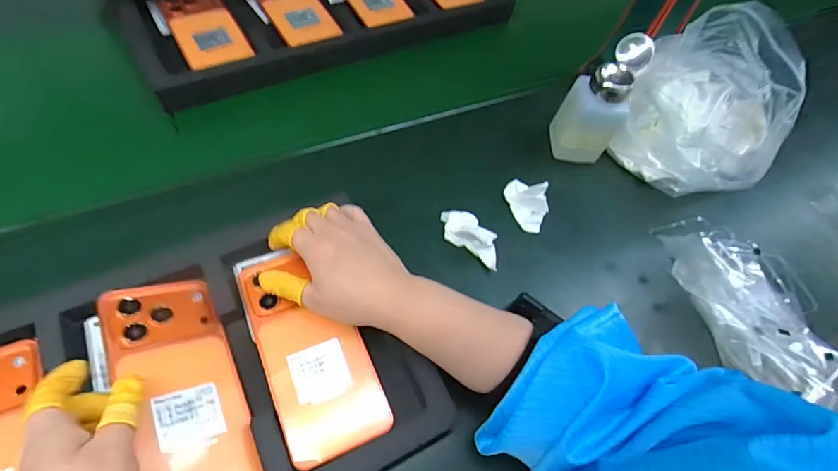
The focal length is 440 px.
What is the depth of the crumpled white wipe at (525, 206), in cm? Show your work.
Opposite edges: (525, 183), (525, 232)
Actual size ~ 5.0 cm
Apparent size = 232 - 183 = 49 px
Distance = focal length * actual size / apparent size = 440 * 5.0 / 49 = 44.9 cm
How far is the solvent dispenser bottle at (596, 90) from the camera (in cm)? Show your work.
Opposite edges: (640, 32), (564, 161)
Actual size ~ 15.7 cm
Apparent size = sqrt((640 - 564)**2 + (161 - 32)**2) = 150 px
Distance = focal length * actual size / apparent size = 440 * 15.7 / 150 = 46.1 cm
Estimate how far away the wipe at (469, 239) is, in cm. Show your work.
Opposite edges: (440, 214), (496, 252)
Actual size ~ 6.4 cm
Apparent size = sqrt((496 - 440)**2 + (252 - 214)**2) = 68 px
Distance = focal length * actual size / apparent size = 440 * 6.4 / 68 = 41.4 cm
